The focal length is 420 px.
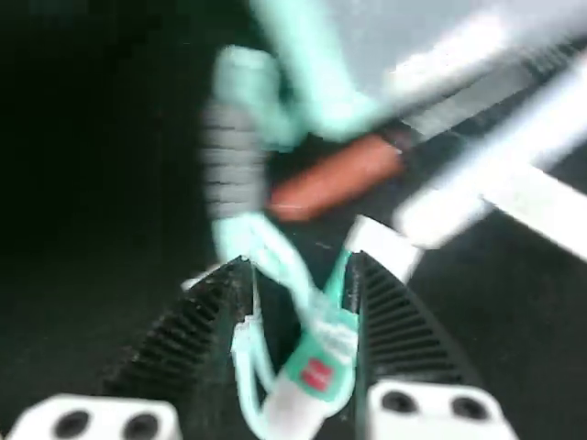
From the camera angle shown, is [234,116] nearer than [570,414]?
Yes

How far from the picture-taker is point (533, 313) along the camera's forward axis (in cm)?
16.8

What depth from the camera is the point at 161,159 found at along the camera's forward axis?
14.1 centimetres

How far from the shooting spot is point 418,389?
7.9 centimetres

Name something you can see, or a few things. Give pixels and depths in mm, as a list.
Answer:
- dark red pen [335,178]: 143 mm

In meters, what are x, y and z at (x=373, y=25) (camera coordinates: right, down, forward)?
(0.027, -0.060, 0.134)

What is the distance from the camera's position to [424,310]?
4.08 inches

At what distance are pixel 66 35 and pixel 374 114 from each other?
0.099 m

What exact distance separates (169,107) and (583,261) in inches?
6.57

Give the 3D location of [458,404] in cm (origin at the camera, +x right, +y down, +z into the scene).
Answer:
(3.2, 3.6, 7.8)

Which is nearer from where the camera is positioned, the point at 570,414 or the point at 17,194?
the point at 17,194

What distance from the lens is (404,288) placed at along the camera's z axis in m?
0.112

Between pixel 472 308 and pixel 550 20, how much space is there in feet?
0.348

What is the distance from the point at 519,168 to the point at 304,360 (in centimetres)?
10.4

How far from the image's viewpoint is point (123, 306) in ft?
0.499

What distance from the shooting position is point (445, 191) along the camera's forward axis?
0.148m

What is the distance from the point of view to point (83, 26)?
12.7cm
